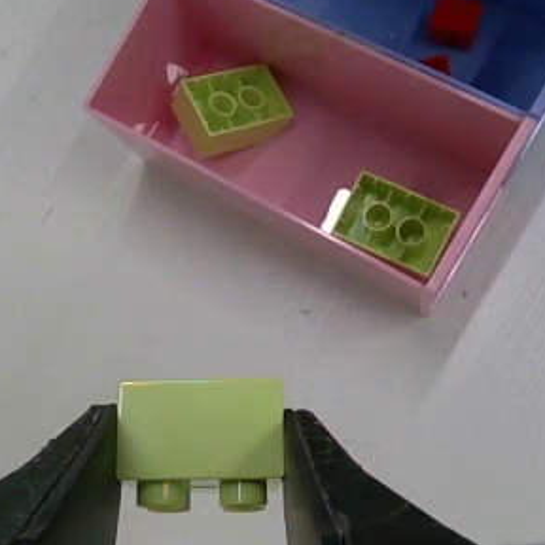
need width of the yellow-green lego near column 229, row 110
[a] 52 millimetres
[b] 96 millimetres
a

Find the depth of the pink rectangular bin.
[a] 685 millimetres
[b] 170 millimetres
[c] 342 millimetres
c

Distance, the pink rectangular bin near column 377, row 116 to the yellow-green lego near column 229, row 110?
[a] 151 millimetres
[b] 69 millimetres
b

